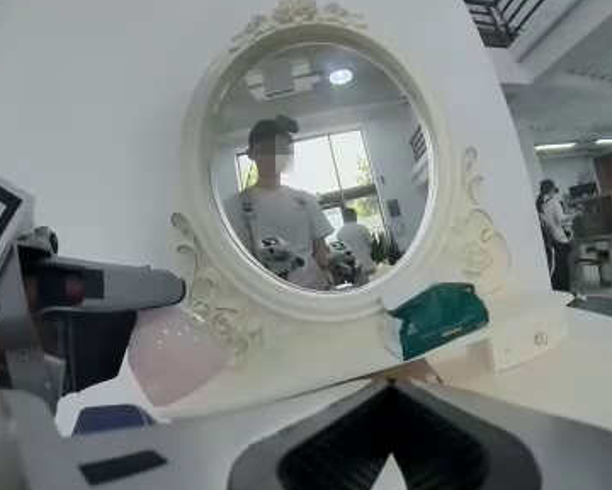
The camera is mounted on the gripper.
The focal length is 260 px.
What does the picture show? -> A gripper's-eye view of an ornate cream vanity mirror reflecting a person in a light T-shirt, with a green package and a rounded pink object on the table in front of it.
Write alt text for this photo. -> A decorative cream mirror on a vanity reflects a person holding a device, with gripper parts in the foreground.
Let me know the depth of the point at (459, 165). -> About 16.4 in.
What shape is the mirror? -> Oval
